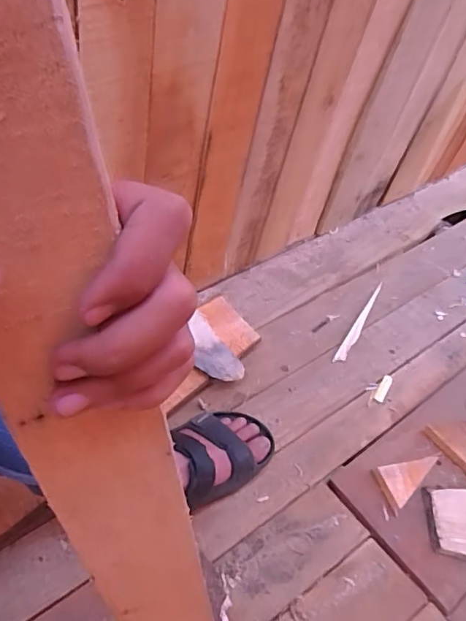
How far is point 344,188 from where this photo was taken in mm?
954

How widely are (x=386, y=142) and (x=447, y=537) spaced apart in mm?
626

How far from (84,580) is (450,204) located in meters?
1.050

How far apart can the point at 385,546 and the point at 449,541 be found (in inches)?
3.05

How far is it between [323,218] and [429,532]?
56.4 cm

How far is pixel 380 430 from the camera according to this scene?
0.759 meters

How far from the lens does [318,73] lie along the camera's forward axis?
0.685m

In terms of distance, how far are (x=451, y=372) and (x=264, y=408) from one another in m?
0.336

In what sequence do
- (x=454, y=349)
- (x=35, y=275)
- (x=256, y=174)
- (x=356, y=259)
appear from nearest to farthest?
(x=35, y=275) → (x=256, y=174) → (x=454, y=349) → (x=356, y=259)

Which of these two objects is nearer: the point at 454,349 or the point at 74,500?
the point at 74,500

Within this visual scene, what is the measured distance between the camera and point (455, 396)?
32.66 inches

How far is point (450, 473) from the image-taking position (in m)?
0.726

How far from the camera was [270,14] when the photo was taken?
575 mm

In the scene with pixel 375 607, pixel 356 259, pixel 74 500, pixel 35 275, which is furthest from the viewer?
pixel 356 259

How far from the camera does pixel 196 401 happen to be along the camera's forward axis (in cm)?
73.1

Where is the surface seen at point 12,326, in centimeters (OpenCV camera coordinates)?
(-7.1, 0.5, 15.4)

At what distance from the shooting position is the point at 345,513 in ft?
2.204

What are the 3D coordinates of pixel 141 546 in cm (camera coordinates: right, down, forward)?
(-4.9, 12.5, 26.1)

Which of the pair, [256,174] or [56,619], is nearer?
[56,619]

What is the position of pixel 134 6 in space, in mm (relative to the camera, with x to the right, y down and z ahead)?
(-92, -279, 459)

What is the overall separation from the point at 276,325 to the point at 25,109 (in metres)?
0.751

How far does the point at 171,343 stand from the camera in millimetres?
166
